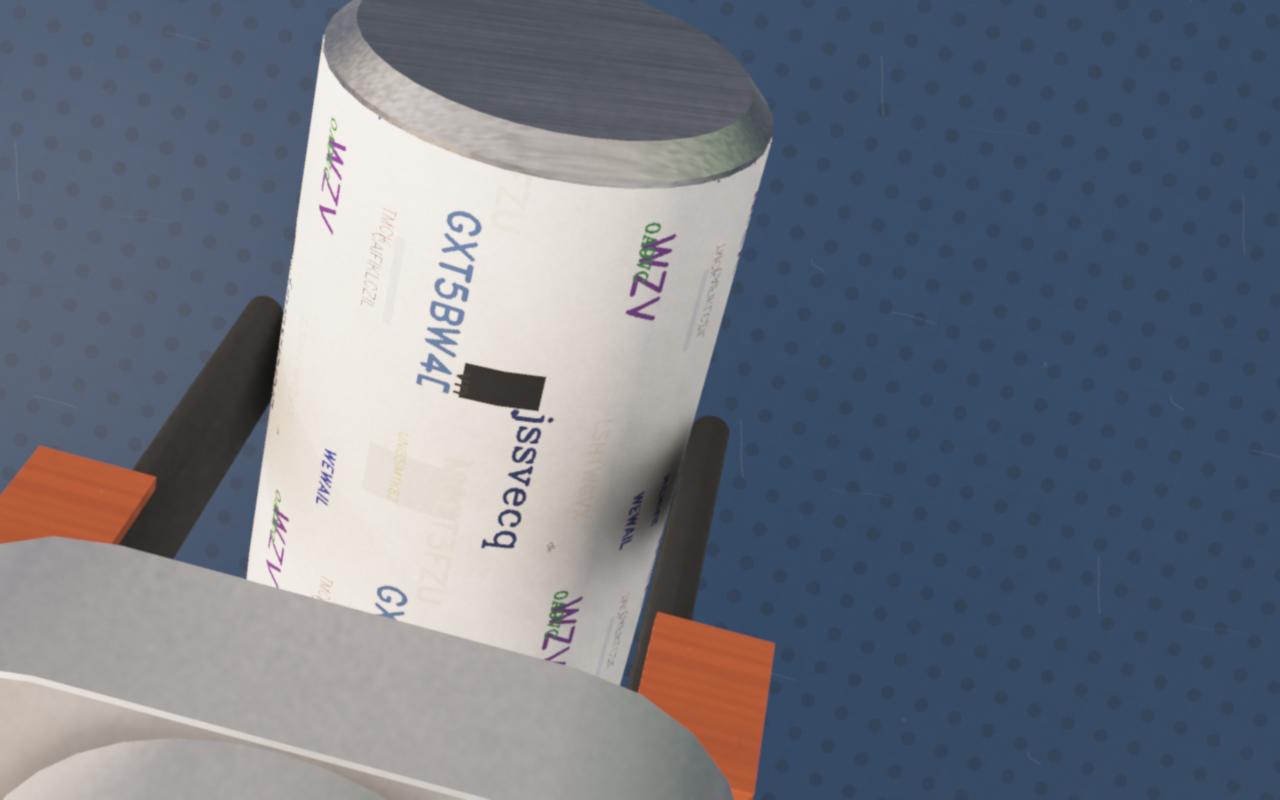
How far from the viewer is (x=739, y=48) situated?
119.6 centimetres

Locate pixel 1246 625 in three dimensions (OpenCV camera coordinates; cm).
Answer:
(37.9, 14.1, 122.0)

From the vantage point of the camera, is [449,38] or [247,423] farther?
[247,423]

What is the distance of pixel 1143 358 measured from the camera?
1.21 m

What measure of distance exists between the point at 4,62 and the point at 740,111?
3.349ft

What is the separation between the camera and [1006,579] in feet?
4.00

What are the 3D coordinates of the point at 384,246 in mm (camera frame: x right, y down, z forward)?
(-35, -21, 267)

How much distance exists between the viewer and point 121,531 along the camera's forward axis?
24.6cm

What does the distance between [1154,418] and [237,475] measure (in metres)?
0.57

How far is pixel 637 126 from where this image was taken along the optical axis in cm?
26.3

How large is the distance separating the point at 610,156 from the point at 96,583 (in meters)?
0.09

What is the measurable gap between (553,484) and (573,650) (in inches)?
1.40

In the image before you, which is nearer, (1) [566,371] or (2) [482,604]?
(1) [566,371]

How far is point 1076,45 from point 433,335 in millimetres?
995

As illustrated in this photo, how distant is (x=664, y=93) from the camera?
0.902 feet

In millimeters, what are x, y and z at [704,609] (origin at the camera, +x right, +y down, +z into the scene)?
(40, 131, 1220)

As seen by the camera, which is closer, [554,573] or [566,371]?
[566,371]

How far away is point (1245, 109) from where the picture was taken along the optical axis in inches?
47.18

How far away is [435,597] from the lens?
291 millimetres

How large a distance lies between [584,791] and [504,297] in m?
0.09

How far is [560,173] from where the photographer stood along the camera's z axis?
0.836 feet
